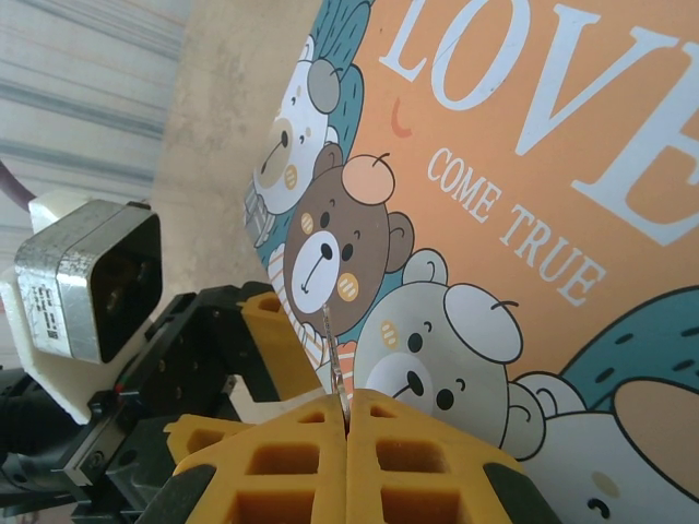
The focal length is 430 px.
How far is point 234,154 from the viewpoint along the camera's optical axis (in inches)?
15.00

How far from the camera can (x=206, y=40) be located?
47.7 cm

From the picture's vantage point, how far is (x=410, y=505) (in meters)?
0.061

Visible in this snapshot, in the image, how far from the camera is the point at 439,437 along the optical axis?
0.237ft

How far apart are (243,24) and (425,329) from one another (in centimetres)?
39.7

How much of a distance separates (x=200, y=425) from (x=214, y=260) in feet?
0.883

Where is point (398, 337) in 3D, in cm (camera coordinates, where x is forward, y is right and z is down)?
(10.0, 1.2, 1.8)

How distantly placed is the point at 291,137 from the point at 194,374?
4.32 inches

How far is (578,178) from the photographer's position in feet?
0.232

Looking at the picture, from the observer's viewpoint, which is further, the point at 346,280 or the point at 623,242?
the point at 346,280

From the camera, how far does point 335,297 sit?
12.0 cm

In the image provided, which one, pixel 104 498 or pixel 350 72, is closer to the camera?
pixel 350 72

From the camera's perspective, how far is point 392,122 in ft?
0.357

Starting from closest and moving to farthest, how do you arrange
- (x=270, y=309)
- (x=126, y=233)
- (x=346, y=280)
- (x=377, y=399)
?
(x=377, y=399)
(x=346, y=280)
(x=126, y=233)
(x=270, y=309)

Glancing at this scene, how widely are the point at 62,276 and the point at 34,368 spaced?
39 mm

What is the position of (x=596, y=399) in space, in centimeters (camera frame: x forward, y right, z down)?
(6.5, 3.8, 2.1)

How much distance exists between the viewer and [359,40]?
12.1 cm

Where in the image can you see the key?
(333, 344)
